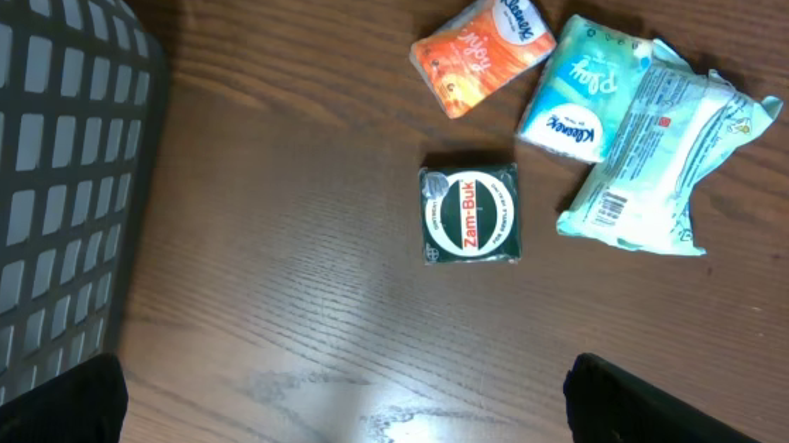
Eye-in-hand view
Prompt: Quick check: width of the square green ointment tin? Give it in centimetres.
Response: That'd be about 6 centimetres.

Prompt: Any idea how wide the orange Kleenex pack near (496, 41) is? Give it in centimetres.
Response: I'd say 5 centimetres.

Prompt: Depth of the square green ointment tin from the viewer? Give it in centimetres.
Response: Maybe 29 centimetres.

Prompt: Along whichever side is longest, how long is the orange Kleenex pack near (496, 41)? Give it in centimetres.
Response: About 7 centimetres.

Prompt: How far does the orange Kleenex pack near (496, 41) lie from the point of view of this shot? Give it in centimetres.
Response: Its depth is about 27 centimetres.

